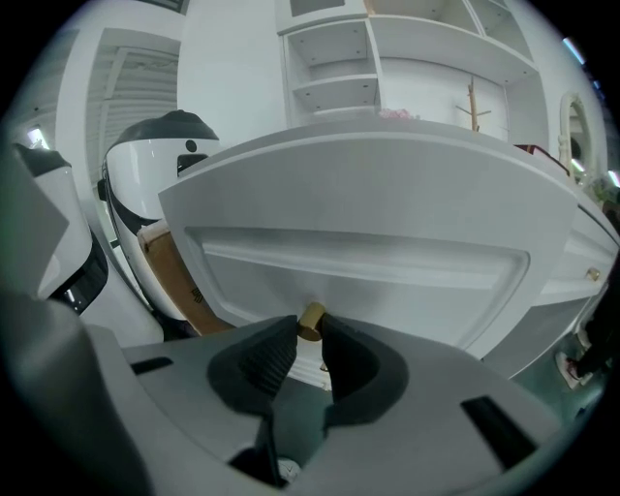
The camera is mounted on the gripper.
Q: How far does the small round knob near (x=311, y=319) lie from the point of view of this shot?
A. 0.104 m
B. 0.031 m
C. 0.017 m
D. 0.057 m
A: A
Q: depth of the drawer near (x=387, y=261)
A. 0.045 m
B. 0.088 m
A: B
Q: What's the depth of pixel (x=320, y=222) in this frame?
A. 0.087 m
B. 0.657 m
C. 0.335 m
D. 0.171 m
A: A
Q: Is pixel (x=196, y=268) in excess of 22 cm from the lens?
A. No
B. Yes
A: A
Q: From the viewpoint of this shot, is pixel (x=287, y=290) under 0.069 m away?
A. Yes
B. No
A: B
